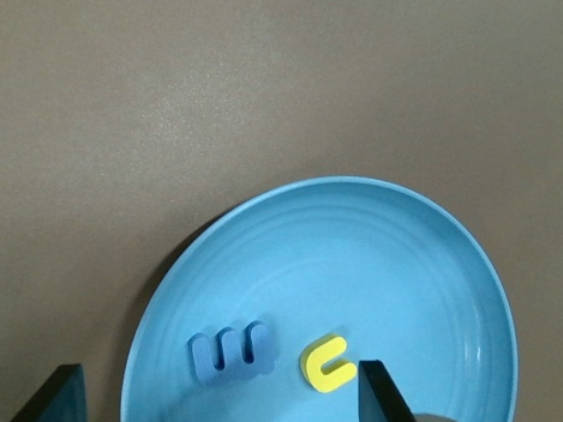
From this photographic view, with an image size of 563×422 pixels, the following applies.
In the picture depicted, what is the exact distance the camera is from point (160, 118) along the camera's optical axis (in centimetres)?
20.9

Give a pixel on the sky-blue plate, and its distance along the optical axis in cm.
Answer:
(322, 337), 23.0 cm

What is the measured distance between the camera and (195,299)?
20.6cm

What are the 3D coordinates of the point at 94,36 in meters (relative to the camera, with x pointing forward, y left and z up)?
(0.199, 0.083, 0.078)

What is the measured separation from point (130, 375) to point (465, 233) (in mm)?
167

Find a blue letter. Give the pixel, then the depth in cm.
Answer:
(229, 355), 21.0 cm

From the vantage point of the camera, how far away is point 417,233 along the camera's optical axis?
0.782 feet

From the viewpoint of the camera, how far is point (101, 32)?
0.200 m

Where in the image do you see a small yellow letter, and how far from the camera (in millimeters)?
[330, 371], 226 millimeters

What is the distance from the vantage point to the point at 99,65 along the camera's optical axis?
0.200m

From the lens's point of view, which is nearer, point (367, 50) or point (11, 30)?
point (11, 30)

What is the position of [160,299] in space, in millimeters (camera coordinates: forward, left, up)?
(188, 50, -36)

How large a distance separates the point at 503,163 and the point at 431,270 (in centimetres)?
8.3

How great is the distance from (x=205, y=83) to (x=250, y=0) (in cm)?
4.8

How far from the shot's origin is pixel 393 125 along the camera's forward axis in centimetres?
25.0

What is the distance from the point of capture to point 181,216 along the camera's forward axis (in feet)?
0.699

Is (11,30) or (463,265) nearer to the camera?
(11,30)

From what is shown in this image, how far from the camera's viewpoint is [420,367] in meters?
0.249

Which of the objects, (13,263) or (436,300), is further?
(436,300)

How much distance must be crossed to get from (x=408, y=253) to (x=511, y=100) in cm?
11.7
